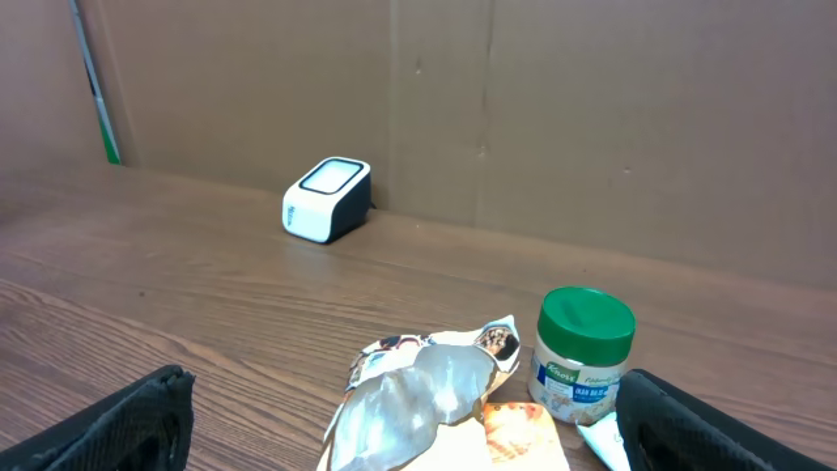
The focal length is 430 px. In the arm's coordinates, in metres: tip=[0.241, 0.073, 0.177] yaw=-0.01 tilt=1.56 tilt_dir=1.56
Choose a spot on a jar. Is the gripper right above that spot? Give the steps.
Jar: at (585, 346)
Going straight down, the gripper lands: below the picture
Gap right in the picture: about 0.117 m
Gap up in the picture: about 0.156 m
Picture right, in the arm's axes = (cos(yaw), sin(yaw)) = (cos(-0.01), sin(-0.01)) = (1.000, -0.010)
Picture up, in the arm's axes = (-sin(yaw), cos(yaw)) = (0.010, 1.000)
Move = gap right * picture right + gap up * picture up = 0.117 * (1.000, -0.010) + 0.156 * (0.010, 1.000) = (0.119, 0.155) m
New position = tip + move = (0.241, 0.073) + (0.119, 0.155) = (0.360, 0.228) m
Length of the move = sqrt(0.119^2 + 0.155^2) = 0.195 m
Lined up (within 0.02 m)? 0.195 >= 0.02, so no
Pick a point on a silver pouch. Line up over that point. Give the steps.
Silver pouch: at (432, 394)
Going straight down, the gripper lands: below the picture
Gap right in the picture: about 0.016 m
Gap up in the picture: about 0.142 m
Picture right, in the arm's axes = (cos(yaw), sin(yaw)) = (cos(-0.01), sin(-0.01)) = (1.000, -0.010)
Picture up, in the arm's axes = (-sin(yaw), cos(yaw)) = (0.010, 1.000)
Move = gap right * picture right + gap up * picture up = 0.016 * (1.000, -0.010) + 0.142 * (0.010, 1.000) = (0.017, 0.142) m
New position = tip + move = (0.241, 0.073) + (0.017, 0.142) = (0.258, 0.215) m
Length of the move = sqrt(0.017^2 + 0.142^2) = 0.143 m
Lined up to begin with (within 0.02 m)? 0.143 >= 0.02, so no
